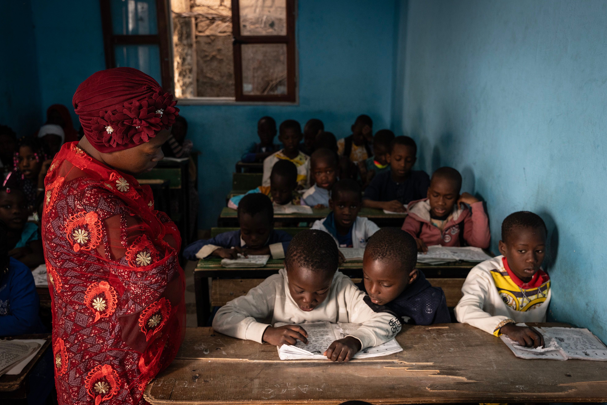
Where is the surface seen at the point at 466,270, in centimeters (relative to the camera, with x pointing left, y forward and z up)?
(-89, 241, -37)

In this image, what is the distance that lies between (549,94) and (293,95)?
427cm

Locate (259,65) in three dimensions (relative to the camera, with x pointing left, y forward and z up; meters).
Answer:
(0.58, 5.89, 1.81)

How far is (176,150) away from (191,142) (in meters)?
0.41

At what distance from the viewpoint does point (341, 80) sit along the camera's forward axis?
19.9ft

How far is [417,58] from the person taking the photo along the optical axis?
4.68m

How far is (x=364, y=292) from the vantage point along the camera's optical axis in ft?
5.99

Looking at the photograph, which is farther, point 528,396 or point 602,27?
point 602,27

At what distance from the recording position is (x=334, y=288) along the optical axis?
1800 mm

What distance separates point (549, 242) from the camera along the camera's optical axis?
2.07 meters

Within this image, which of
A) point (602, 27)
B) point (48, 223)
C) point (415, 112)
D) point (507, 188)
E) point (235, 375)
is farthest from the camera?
point (415, 112)

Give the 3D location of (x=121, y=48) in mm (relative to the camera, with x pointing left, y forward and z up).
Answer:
(2375, 5814, 2007)

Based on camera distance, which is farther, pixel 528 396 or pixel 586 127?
pixel 586 127

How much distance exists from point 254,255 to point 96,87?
156 cm

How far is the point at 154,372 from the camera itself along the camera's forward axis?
131 cm

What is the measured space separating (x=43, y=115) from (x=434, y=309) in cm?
591

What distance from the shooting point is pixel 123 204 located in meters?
1.15

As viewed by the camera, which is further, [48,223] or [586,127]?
[586,127]

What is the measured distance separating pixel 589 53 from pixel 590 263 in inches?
33.3

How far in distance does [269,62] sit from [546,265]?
183 inches

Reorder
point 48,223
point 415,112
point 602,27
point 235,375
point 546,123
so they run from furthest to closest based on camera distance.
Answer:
point 415,112 → point 546,123 → point 602,27 → point 235,375 → point 48,223

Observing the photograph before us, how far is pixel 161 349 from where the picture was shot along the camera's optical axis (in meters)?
1.30

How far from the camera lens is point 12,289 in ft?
6.07
